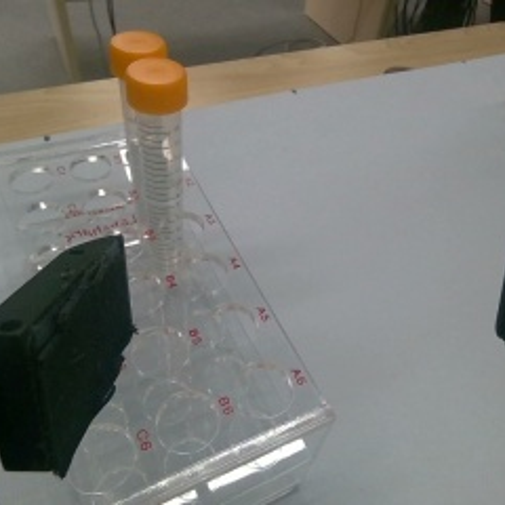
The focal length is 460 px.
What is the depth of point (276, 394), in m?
0.137
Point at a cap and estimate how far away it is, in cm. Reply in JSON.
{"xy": [156, 74], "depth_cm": 15.3}
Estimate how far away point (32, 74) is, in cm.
163.0
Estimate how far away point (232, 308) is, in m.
0.157
